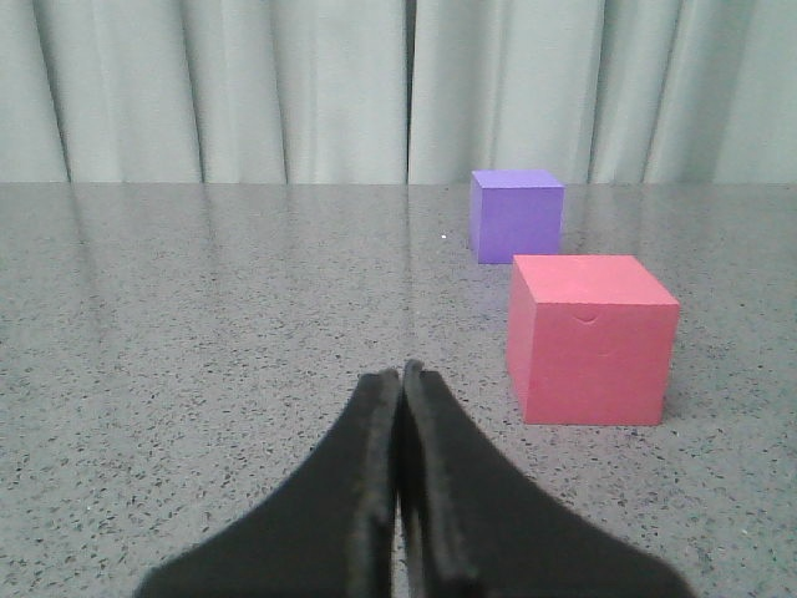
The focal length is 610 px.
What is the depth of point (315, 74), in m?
0.695
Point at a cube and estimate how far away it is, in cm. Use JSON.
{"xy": [593, 318], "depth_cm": 25.6}
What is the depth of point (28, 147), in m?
0.706
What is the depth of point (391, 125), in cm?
70.8
